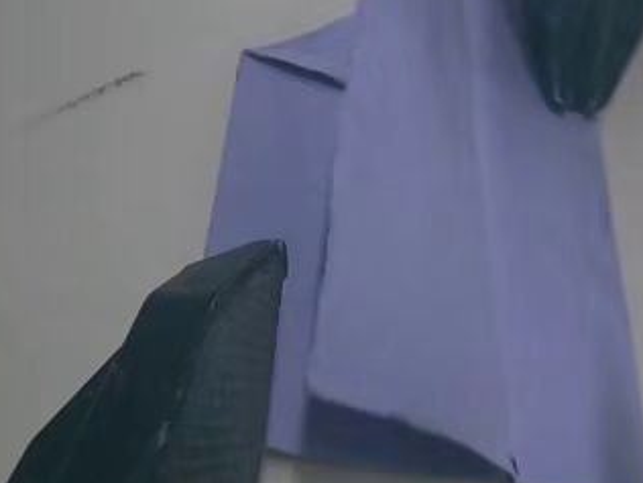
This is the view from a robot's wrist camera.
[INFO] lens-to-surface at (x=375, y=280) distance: 4.7 inches
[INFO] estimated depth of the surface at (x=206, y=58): 5.6 inches
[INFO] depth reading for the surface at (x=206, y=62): 5.6 inches
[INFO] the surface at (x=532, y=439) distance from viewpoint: 4.7 inches
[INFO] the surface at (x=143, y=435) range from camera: 2.6 inches
